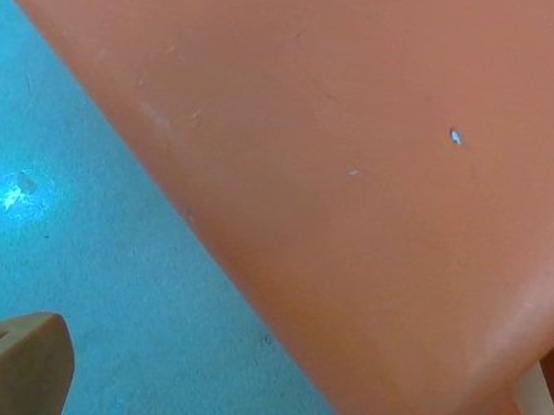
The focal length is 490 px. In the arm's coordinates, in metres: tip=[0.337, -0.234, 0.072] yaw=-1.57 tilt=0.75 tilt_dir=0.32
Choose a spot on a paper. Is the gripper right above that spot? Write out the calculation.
Paper: at (402, 104)
Spot straight below the gripper: (301, 329)
Gap right in the image ~ 0.022 m
Gap up in the image ~ 0.039 m
Image right, in the arm's axes = (cos(yaw), sin(yaw)) = (cos(-1.57), sin(-1.57)) = (0.001, -1.000)
Image up, in the arm's axes = (-sin(yaw), cos(yaw)) = (1.000, 0.001)
Move = gap right * image right + gap up * image up = 0.022 * (0.001, -1.000) + 0.039 * (1.000, 0.001) = (0.039, -0.022) m
New position = tip + move = (0.337, -0.234) + (0.039, -0.022) = (0.376, -0.256) m
Distance to move = sqrt(0.039**2 + (-0.022)**2) = 0.045 m
Lined up (within 0.02 m)? 0.045 >= 0.02, so no
